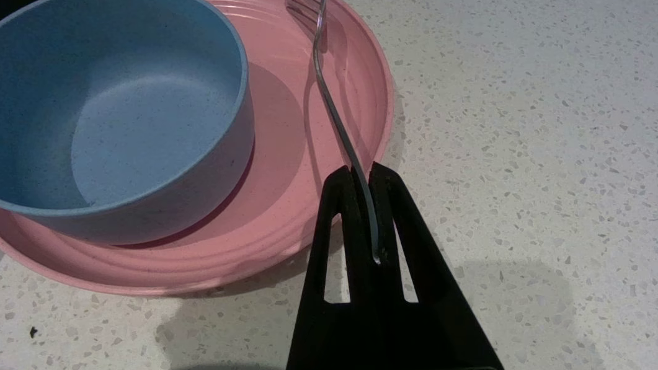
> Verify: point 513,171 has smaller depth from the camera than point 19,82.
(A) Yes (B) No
B
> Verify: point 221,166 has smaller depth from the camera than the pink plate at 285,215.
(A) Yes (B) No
A
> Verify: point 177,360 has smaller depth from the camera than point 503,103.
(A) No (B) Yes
B
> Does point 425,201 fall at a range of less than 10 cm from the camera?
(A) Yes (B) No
B
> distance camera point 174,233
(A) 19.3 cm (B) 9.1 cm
A
